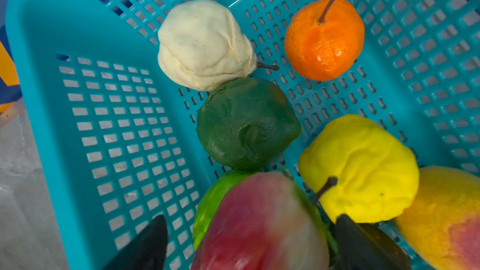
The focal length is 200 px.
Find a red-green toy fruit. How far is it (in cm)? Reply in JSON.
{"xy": [259, 234], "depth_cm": 8.0}
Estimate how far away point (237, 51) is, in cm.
15.9
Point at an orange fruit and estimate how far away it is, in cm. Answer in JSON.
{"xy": [323, 40], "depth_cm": 14.7}
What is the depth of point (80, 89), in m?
0.15
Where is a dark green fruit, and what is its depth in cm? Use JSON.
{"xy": [247, 122], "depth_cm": 13.3}
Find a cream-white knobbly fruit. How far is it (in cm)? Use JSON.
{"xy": [203, 44], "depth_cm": 14.8}
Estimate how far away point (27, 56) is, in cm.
13.2
